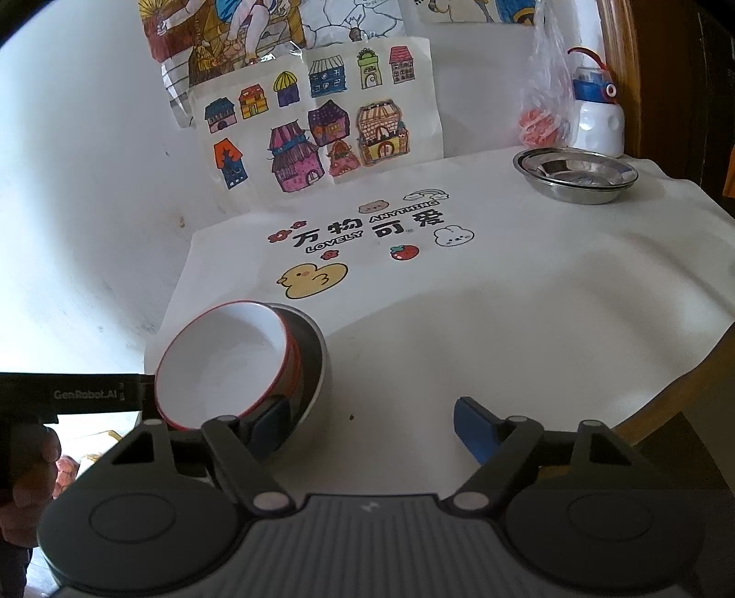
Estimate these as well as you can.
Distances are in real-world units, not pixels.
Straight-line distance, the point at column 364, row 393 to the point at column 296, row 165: 16.2 in.
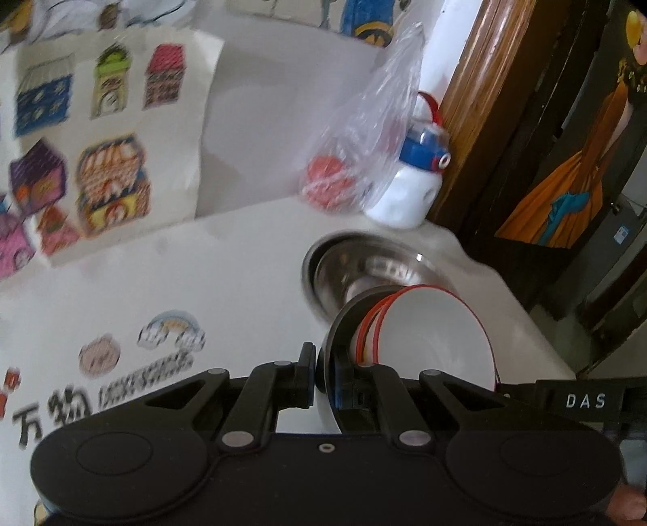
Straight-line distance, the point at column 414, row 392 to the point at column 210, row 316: 8.3 in.
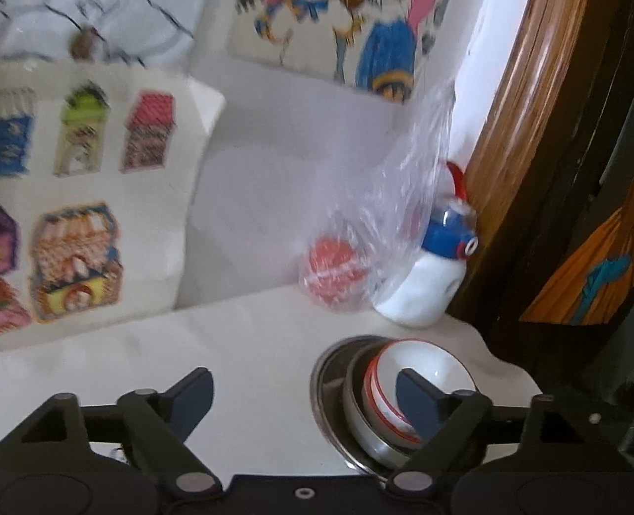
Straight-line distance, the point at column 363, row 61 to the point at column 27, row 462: 15.1 in.
